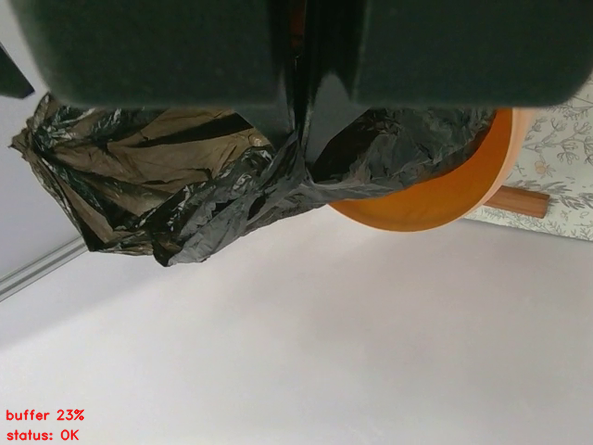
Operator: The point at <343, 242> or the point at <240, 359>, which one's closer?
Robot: The point at <240, 359> is in front.
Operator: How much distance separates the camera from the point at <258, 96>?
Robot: 3.6 centimeters or so.
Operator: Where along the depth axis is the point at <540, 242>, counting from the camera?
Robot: Somewhere near 52.9 centimeters.
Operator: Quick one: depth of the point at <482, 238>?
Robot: Around 56.7 centimeters.
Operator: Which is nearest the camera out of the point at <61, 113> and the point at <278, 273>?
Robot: The point at <61, 113> is closest.
